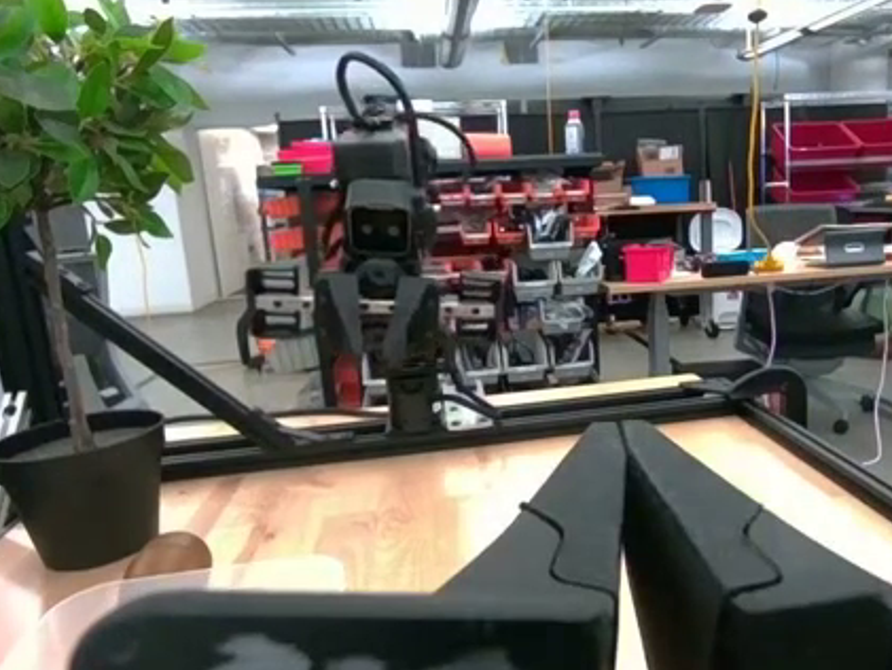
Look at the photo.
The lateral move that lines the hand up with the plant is 309 mm left.
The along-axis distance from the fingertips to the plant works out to 311 mm.
